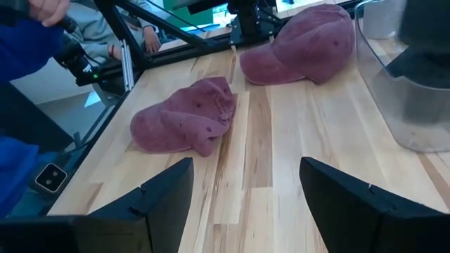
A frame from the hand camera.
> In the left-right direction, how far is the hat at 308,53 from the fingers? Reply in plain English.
0.138 m to the right, approximately.
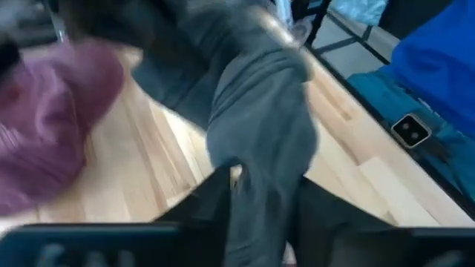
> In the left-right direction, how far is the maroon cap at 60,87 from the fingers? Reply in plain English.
0.236 m to the left, approximately.
